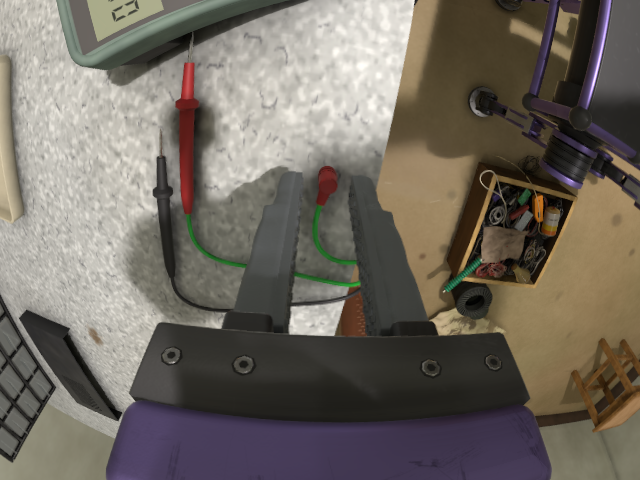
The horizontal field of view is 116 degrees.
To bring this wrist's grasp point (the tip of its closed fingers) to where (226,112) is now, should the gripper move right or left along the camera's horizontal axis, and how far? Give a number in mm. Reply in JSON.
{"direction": "left", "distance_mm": 58}

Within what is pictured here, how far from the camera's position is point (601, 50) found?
0.24m

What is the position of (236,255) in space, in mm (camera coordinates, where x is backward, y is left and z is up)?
(-221, 60, -11)

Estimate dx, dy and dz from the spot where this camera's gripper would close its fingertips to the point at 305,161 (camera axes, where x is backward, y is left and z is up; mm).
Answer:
(-17, 12, 18)

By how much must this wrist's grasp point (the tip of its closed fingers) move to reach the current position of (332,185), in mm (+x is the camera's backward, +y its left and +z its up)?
(-5, -4, 2)

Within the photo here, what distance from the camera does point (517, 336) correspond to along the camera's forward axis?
1.27 metres

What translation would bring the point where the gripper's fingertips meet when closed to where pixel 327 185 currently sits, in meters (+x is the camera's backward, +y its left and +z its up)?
(-0.005, -0.001, 0.002)

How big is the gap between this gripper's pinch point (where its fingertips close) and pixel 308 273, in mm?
79

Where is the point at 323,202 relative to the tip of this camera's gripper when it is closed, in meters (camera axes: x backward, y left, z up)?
(-0.014, 0.001, -0.006)

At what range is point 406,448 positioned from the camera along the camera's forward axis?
43 mm

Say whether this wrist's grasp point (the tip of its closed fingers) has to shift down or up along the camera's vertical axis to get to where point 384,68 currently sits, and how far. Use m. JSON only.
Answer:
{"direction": "up", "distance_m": 0.065}

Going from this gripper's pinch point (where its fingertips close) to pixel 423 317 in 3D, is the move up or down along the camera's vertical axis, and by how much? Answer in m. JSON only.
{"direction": "down", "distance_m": 0.049}

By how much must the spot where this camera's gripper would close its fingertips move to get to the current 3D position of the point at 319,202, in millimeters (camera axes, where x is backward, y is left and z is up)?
(-14, 4, -6)

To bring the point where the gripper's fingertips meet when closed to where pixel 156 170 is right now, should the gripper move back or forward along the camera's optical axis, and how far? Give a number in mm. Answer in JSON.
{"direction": "forward", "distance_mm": 26}

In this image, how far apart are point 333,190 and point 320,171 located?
0.02 m

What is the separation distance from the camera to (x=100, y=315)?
0.28 metres

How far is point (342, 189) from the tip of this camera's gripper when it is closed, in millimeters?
26

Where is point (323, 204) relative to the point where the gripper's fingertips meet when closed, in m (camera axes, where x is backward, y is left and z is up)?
(-0.015, 0.001, -0.007)

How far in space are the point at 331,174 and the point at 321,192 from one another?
0.01 meters
